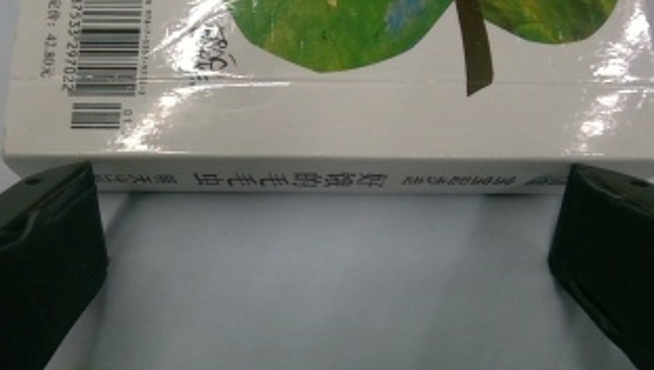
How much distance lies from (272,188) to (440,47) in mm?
44

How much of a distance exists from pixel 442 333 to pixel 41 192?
0.074 metres

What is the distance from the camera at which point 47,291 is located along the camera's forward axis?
2.51 inches

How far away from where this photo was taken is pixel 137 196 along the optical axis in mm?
94

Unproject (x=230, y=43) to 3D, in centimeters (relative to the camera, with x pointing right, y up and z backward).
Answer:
(-1.9, 2.8, -9.0)

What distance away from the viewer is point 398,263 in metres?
0.092

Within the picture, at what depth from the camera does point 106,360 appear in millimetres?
81

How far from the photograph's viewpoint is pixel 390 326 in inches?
3.44

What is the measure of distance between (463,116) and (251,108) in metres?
0.040

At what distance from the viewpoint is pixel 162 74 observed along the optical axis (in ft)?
0.285

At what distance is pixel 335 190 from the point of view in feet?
0.313

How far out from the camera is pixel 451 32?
3.66 inches

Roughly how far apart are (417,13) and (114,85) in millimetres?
62

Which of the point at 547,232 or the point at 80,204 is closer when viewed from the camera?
the point at 80,204

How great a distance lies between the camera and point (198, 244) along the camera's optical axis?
0.091 meters

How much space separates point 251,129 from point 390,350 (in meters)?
0.049

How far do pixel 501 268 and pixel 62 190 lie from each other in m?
0.082

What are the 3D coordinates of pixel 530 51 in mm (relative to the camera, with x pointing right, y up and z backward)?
(40, 27, -93)

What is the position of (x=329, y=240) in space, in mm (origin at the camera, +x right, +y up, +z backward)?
(0, -11, -93)
